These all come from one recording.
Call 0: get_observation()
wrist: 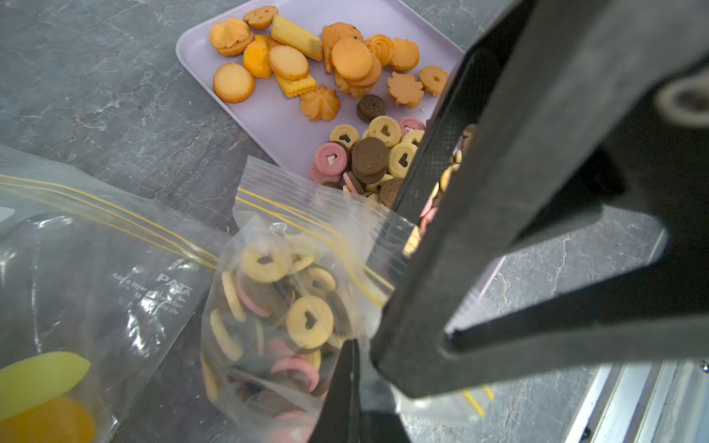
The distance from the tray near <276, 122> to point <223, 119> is 52 mm.
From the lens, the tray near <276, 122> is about 260 mm away.
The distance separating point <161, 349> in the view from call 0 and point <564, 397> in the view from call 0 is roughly 346 mm.
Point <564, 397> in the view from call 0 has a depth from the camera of 230 mm.
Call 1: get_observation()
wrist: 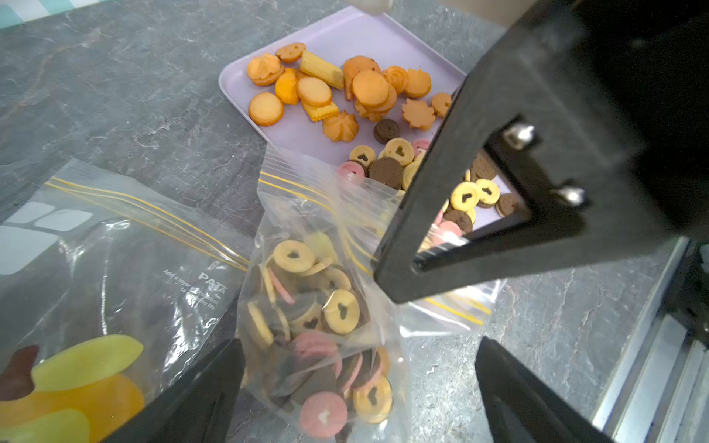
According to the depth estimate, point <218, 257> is 206 mm from the camera.
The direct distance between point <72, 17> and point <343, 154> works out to 319 mm.
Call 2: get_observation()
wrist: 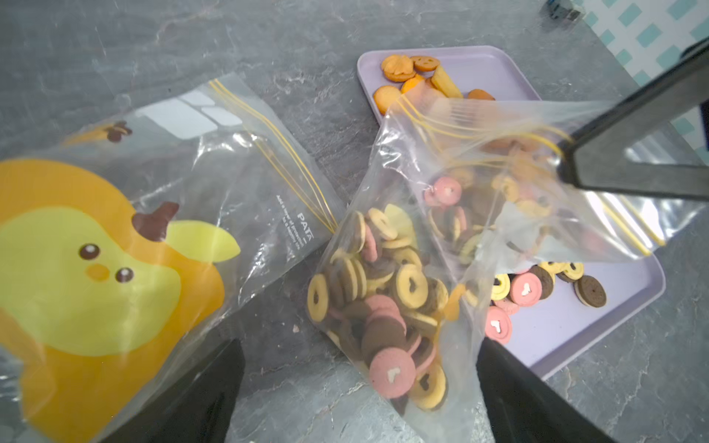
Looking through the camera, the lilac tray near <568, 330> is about 227 mm away.
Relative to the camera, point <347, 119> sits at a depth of 264 mm.
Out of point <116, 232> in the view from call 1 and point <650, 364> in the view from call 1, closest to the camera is point <116, 232> in the view from call 1.
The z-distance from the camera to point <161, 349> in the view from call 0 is 183 mm.
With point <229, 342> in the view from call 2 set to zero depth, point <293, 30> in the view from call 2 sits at 204 mm.
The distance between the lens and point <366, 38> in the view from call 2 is 312 mm.
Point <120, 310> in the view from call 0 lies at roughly 185 mm from the camera.
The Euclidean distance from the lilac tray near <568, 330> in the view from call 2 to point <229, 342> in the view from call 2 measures 281 mm.
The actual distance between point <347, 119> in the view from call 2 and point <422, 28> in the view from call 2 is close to 186 mm.
